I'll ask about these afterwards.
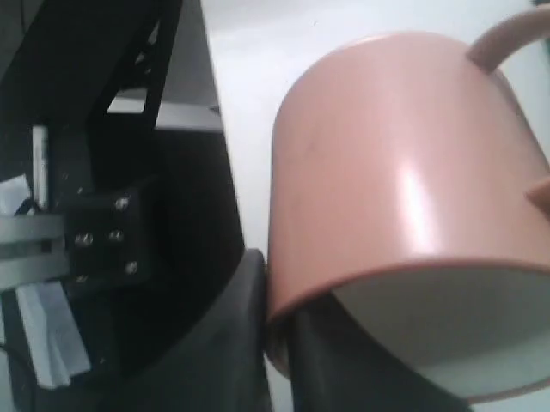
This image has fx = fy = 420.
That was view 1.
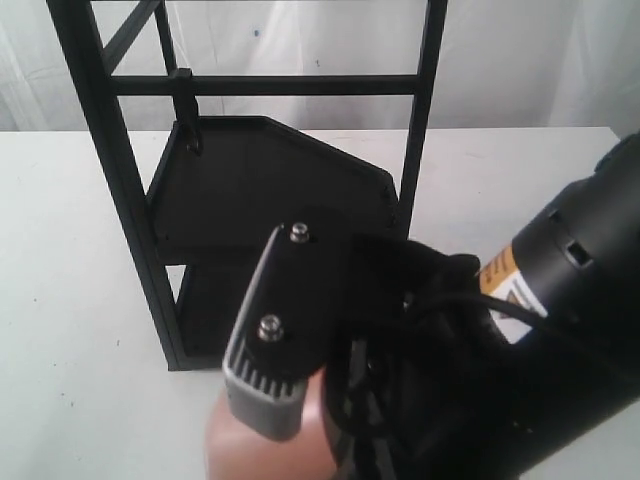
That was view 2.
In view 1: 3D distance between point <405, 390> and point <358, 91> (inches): 2.8
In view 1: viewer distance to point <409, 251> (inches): 3.2
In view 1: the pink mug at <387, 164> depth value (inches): 3.7
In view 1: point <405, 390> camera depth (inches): 2.6
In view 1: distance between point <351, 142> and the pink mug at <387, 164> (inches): 0.4
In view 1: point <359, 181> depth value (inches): 3.7
